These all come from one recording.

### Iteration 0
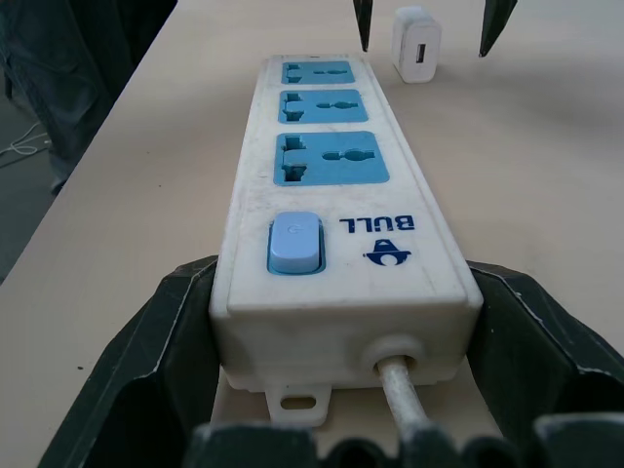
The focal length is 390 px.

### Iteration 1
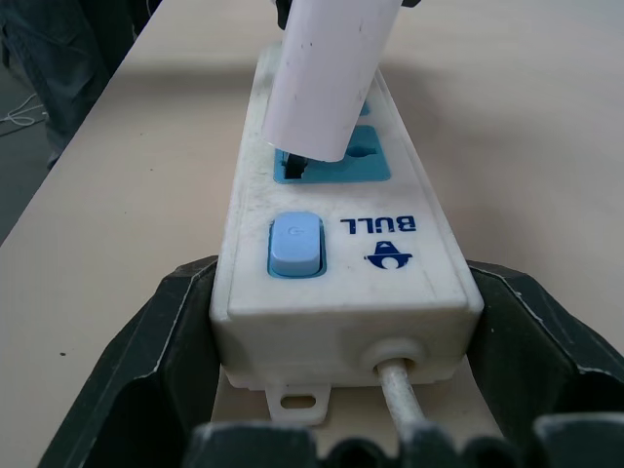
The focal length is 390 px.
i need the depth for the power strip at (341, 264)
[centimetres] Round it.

8 centimeters.

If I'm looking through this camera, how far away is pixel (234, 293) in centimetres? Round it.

8 centimeters.

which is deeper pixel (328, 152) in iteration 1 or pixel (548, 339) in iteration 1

Pixel (328, 152) in iteration 1.

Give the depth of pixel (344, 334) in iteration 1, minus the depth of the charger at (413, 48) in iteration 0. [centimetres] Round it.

-15 centimeters.

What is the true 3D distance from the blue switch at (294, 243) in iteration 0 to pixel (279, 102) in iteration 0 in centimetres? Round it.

9 centimeters.

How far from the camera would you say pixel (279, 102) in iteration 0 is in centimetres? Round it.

15 centimeters.

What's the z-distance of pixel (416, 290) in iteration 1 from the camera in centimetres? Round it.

8 centimeters.

